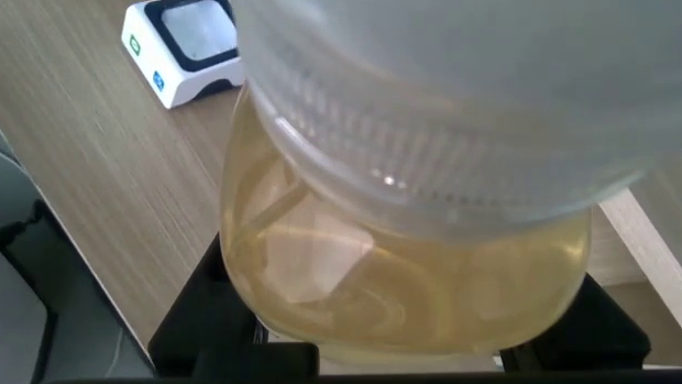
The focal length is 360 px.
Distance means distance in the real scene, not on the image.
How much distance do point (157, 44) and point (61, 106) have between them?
106mm

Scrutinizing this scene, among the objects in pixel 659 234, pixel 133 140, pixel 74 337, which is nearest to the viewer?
pixel 659 234

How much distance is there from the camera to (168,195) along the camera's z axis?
35.6 centimetres

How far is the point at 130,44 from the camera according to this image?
36.3 centimetres

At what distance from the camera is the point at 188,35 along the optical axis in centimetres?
35.9

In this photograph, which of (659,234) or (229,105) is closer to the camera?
(659,234)

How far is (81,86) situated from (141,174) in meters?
0.103

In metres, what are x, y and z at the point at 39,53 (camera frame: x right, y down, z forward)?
(-0.286, -0.132, 0.334)

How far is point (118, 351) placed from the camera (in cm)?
84.4

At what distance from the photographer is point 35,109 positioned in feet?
1.046

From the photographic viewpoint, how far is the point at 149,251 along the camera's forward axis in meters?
0.331

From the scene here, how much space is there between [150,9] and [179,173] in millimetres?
163

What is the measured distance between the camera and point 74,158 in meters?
0.322

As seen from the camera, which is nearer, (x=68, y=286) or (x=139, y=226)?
(x=139, y=226)

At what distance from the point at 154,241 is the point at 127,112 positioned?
136 millimetres

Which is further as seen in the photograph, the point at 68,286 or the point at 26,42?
the point at 68,286

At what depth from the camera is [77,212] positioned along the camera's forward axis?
1.019ft

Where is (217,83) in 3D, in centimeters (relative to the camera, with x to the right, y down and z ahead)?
(-13.9, -12.3, 40.2)

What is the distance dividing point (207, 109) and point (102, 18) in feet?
0.461

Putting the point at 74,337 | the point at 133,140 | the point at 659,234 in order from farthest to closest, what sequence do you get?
1. the point at 74,337
2. the point at 133,140
3. the point at 659,234

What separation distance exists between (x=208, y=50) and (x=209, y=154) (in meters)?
0.109

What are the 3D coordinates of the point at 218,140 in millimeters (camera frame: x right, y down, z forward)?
(-138, -58, 403)

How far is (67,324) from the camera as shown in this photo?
809mm
